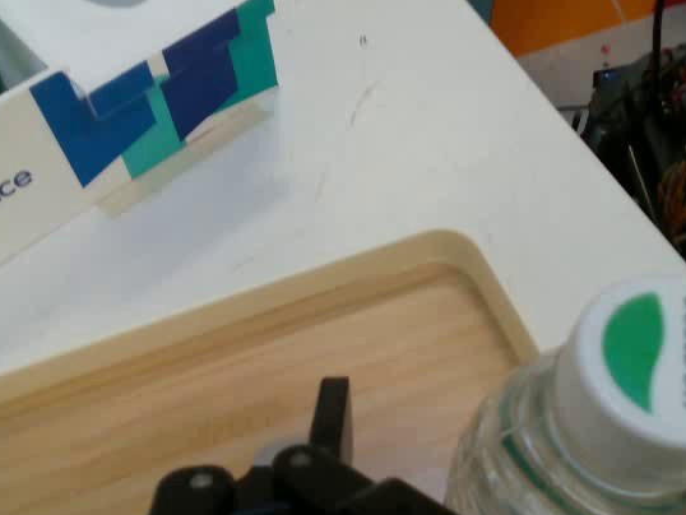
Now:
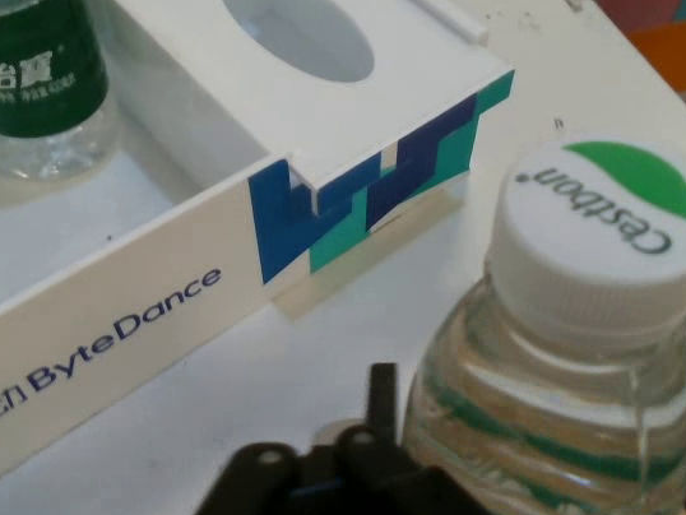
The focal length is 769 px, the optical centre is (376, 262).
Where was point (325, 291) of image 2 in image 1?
[145, 193]
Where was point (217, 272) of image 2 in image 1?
[27, 173]
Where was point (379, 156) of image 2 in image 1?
[146, 64]
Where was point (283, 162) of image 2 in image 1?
[61, 74]
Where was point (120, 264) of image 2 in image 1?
out of view
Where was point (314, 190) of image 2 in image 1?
[87, 95]
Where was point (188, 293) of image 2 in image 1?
[2, 192]
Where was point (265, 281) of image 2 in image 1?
[84, 184]
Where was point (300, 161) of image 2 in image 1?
[75, 72]
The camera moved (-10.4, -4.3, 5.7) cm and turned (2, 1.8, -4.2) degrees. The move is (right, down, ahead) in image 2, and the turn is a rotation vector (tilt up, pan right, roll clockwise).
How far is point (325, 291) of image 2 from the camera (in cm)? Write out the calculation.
In image 1: (145, 193)
Lens distortion: small
Corrected for the turn = (145, 193) rotated by (-2, -1.8, 4.2) degrees = (124, 202)
Shift in x = 124 - 325 = -201 px
Pixels from centre = 124 - 376 = -252 px
Depth = (focal length * move right - pixels from centre * move ahead) / shift = (769 * (-10.4) - (-252) * 5.7) / (-201) = (-7997.6 - (-1436.4)) / (-201) = -6561.2 / (-201) = 32.6 cm
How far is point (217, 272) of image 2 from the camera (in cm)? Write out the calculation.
In image 1: (27, 173)
Lens distortion: small
Corrected for the turn = (27, 173) rotated by (-2, -1.8, 4.2) degrees = (6, 173)
Shift in x = 6 - 217 = -211 px
Pixels from centre = 6 - 376 = -370 px
Depth = (focal length * move right - pixels from centre * move ahead) / shift = (769 * (-10.4) - (-370) * 5.7) / (-211) = (-7997.6 - (-2109)) / (-211) = -5888.6 / (-211) = 27.9 cm
